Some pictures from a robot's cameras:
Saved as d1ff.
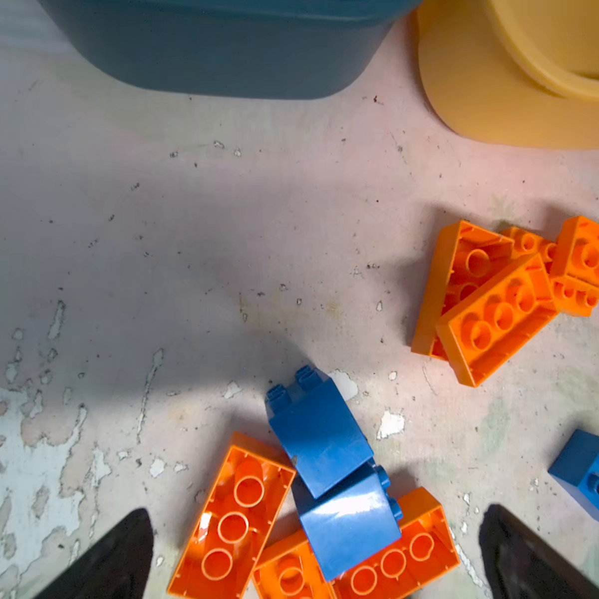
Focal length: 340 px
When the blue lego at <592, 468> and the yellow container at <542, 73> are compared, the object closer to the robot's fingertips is the yellow container.
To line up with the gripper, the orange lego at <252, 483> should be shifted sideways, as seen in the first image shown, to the right.
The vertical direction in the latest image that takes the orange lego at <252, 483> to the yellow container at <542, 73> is up.
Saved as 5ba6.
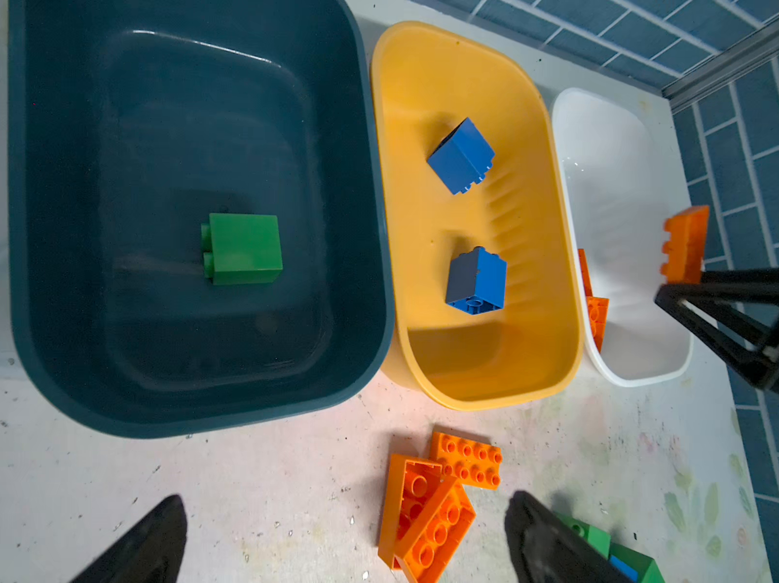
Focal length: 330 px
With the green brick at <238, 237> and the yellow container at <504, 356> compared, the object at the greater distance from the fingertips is the yellow container.
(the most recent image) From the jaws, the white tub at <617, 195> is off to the right as seen in the photo.
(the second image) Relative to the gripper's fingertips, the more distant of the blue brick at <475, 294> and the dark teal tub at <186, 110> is the dark teal tub.
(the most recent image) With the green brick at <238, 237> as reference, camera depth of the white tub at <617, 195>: farther.
